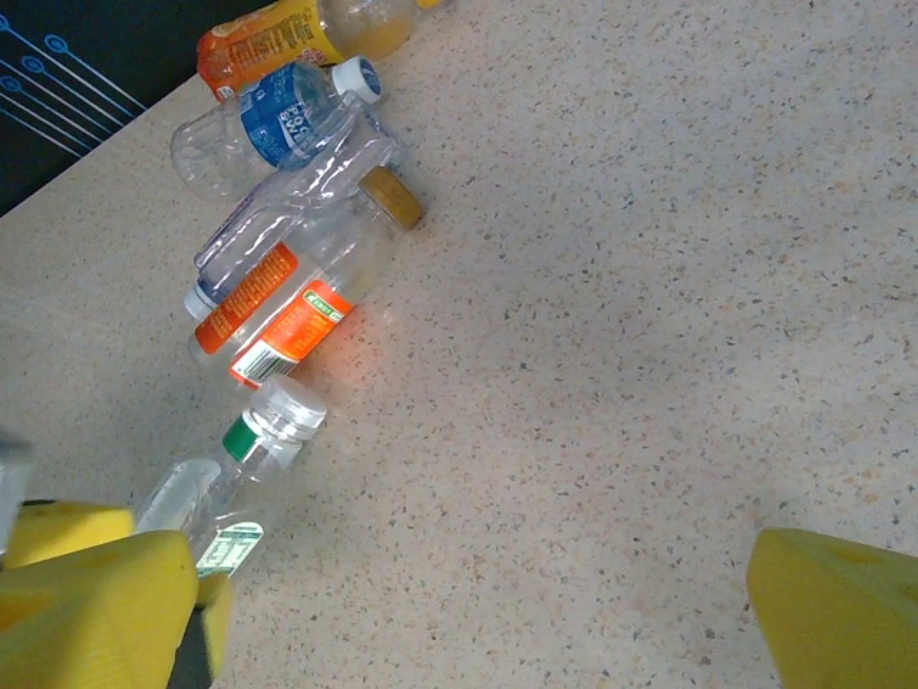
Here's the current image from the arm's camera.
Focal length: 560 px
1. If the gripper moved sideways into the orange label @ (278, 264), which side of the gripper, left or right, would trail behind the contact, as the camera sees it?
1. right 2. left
1
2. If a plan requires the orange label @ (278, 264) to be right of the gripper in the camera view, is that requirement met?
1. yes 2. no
2
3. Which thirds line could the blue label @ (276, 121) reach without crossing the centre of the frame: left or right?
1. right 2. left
2
